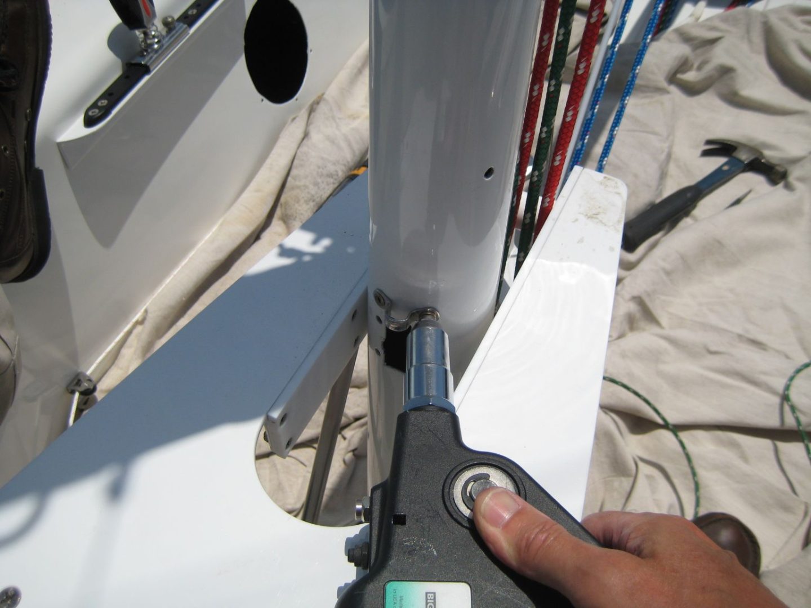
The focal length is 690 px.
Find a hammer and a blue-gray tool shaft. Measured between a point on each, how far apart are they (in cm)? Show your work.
Hammer: pixel (700, 190), depth ≈ 115.5 cm
Blue-gray tool shaft: pixel (428, 368), depth ≈ 48.0 cm
Gap across the image ≈ 53.2 cm
Depth gap = 115.5 − 48.0 = 67.5 cm
Straight-line distance = √(gap across the image² + depth gap²) = √(53.2² + 67.5²) = 85.9 cm
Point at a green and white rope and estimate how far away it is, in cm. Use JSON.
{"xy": [671, 429], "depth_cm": 90.7}
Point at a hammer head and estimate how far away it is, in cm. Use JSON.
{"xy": [747, 158], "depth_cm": 119.3}
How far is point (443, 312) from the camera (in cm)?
54.4
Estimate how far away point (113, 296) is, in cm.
87.3
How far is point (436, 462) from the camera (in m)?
0.42
